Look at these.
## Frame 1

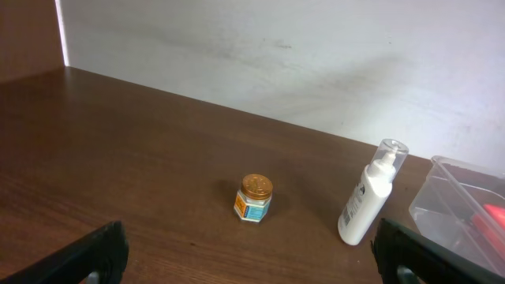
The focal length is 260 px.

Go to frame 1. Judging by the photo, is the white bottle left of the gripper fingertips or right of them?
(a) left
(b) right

b

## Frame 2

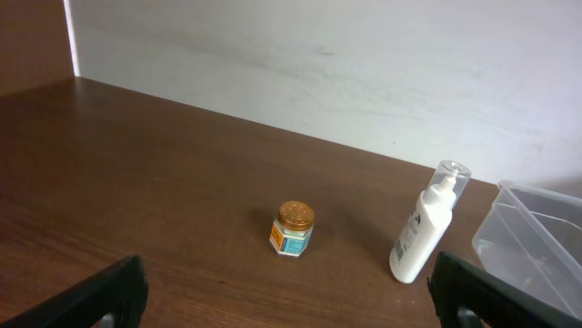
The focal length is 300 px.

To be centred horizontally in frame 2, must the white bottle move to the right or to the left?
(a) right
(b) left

b

